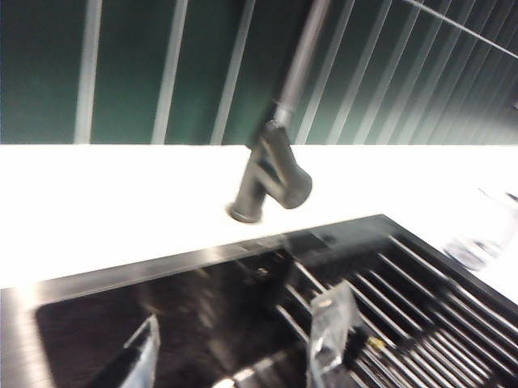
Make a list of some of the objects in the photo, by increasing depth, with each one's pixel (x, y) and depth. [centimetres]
black kitchen faucet: [272, 169], 38.1 cm
black kitchen sink: [244, 320], 42.7 cm

